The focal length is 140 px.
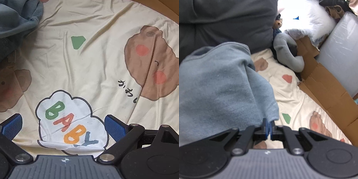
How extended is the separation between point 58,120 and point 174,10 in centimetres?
58.2

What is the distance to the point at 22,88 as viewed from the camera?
329 millimetres

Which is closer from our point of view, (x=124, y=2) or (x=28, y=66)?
(x=28, y=66)

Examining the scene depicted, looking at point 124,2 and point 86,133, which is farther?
point 124,2

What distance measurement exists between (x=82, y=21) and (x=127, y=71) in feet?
0.701

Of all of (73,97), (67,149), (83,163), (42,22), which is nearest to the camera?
(83,163)

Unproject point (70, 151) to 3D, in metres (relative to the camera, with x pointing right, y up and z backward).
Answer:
(-0.034, -0.120, -0.258)

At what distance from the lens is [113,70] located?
1.092 ft

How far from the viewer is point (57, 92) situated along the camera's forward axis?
320 mm

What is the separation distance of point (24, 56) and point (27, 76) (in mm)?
73

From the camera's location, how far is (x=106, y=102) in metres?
0.302

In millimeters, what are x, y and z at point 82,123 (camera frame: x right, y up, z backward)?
(-13, -69, -285)

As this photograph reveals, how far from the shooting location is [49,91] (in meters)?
0.322

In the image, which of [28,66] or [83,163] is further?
[28,66]

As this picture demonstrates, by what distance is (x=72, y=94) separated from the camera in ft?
1.031

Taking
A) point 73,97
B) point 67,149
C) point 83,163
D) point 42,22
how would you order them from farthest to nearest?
point 42,22 > point 73,97 > point 67,149 > point 83,163

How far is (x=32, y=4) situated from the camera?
0.431m

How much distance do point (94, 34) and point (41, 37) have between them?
0.161m

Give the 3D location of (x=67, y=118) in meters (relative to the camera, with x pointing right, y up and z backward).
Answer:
(-0.045, -0.061, -0.291)

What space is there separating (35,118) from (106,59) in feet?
0.713

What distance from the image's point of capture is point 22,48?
15.22 inches

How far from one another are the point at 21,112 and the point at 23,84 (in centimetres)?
7.7

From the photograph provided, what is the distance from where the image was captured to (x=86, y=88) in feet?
1.047
